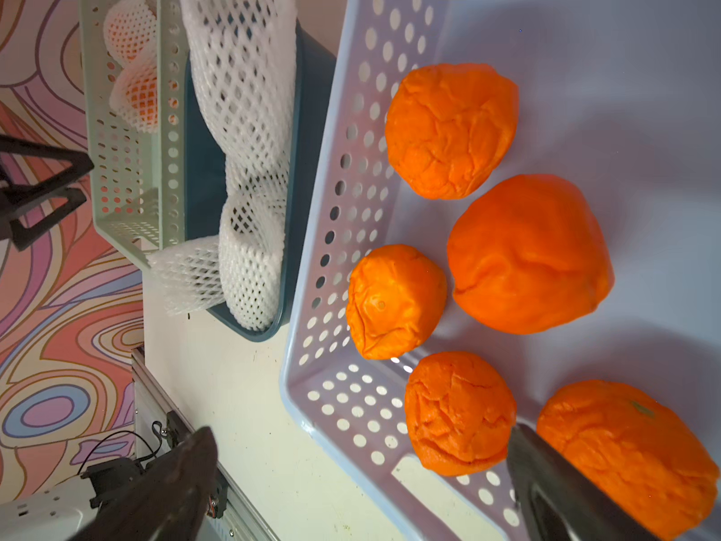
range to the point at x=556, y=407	6.0 inches.
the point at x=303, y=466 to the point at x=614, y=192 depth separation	7.8 inches.
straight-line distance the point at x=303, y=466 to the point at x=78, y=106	26.1 inches.
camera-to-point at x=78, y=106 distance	20.9 inches.
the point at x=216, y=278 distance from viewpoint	11.6 inches.
